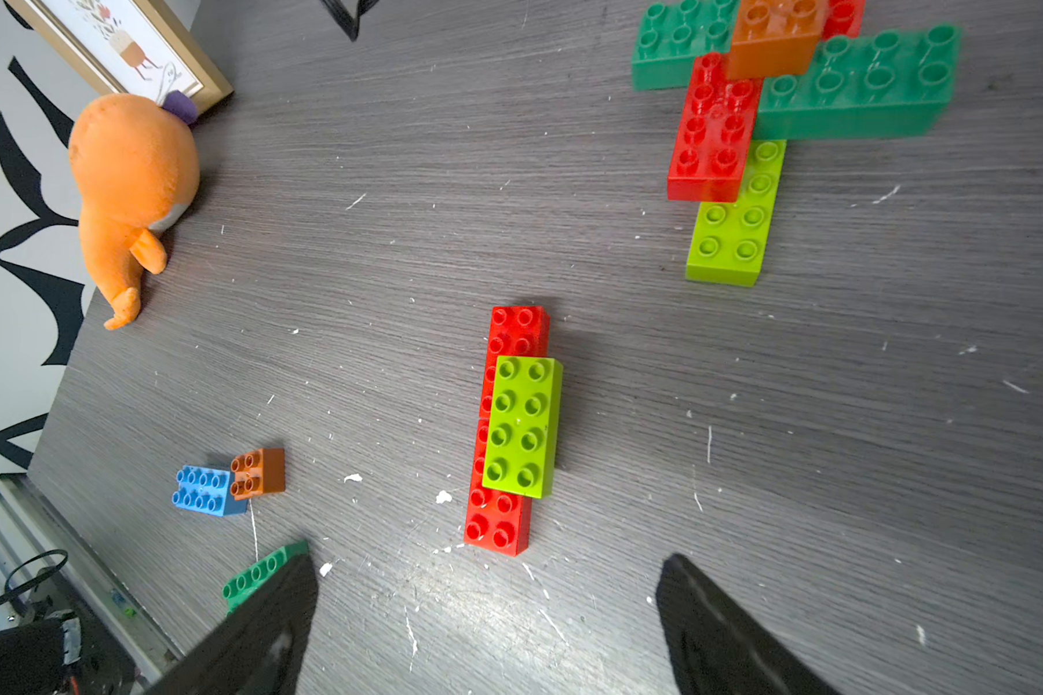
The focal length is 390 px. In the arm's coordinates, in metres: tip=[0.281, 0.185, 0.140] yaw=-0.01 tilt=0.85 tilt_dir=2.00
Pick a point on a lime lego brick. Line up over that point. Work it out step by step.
Lime lego brick: pixel (732, 225)
Going straight down, the gripper lands at: (603, 519)
Error right in the image ≈ 0.077 m
Error up in the image ≈ 0.131 m
Image right, in the arm's axes = (cos(yaw), sin(yaw)) = (cos(-0.01), sin(-0.01)) = (1.000, -0.010)
Image up, in the arm's axes = (-sin(yaw), cos(yaw)) = (0.010, 1.000)
Move = error right × image right + error up × image up = 0.077 × (1.000, -0.010) + 0.131 × (0.010, 1.000) = (0.078, 0.130) m
Target = tip + move = (0.281, 0.185) + (0.078, 0.130) = (0.359, 0.315) m
Distance to move = √(0.078² + 0.130²) = 0.152 m
Lined up to begin with (within 0.02 m)? 0.152 ≥ 0.02, so no
